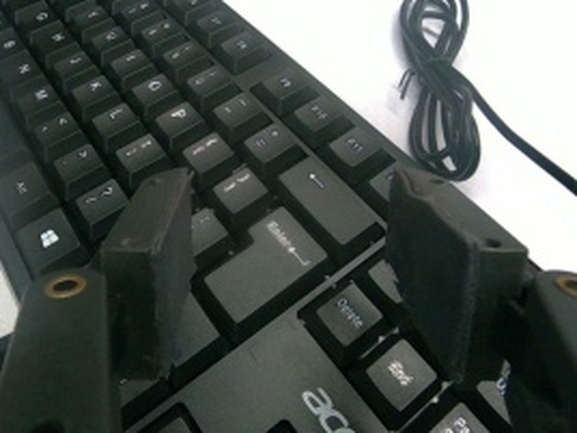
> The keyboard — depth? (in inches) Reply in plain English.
It's 7.2 inches away.
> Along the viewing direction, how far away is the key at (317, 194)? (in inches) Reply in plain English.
Looks like 5.8 inches.
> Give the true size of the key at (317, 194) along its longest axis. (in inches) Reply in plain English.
around 1.3 inches
